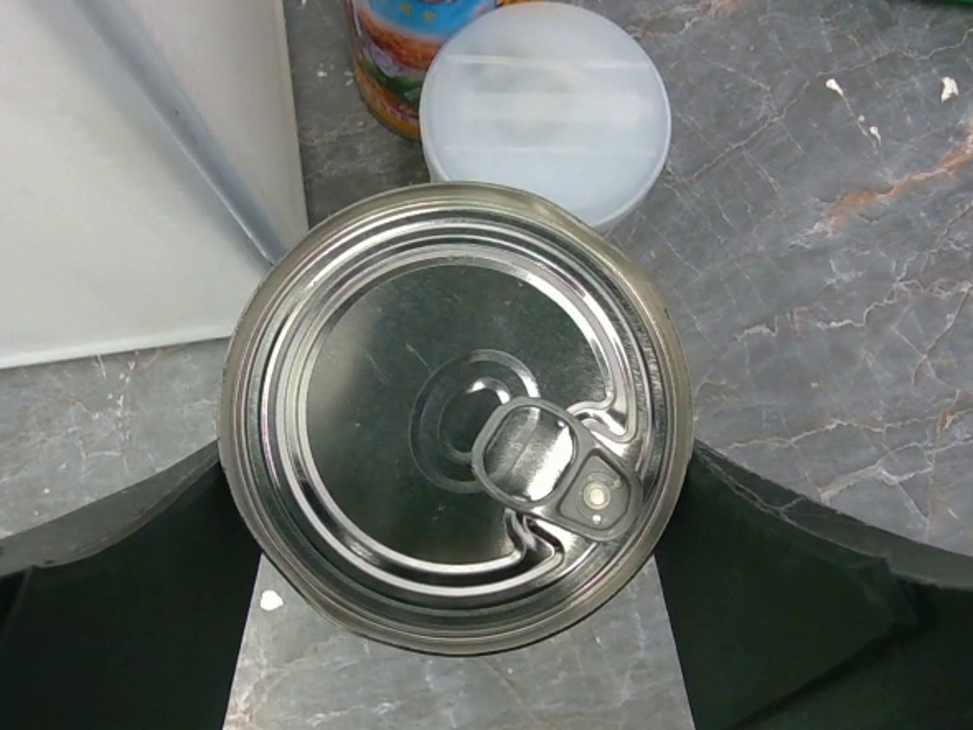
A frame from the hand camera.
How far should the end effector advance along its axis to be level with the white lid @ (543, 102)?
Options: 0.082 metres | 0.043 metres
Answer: 0.082 metres
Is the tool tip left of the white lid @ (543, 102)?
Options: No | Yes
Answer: Yes
